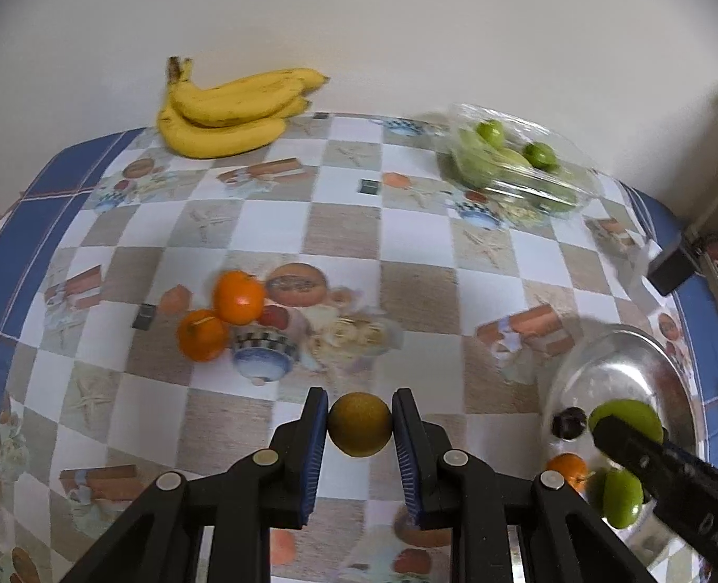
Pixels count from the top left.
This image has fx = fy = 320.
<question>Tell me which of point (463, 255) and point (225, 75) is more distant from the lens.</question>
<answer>point (225, 75)</answer>
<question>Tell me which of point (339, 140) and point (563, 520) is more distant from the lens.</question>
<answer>point (339, 140)</answer>
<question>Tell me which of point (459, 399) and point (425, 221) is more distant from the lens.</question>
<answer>point (425, 221)</answer>
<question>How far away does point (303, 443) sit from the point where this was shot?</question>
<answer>roughly 83 mm</answer>
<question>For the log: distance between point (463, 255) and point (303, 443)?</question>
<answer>roughly 237 mm</answer>
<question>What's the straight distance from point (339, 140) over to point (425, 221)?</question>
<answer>roughly 162 mm</answer>
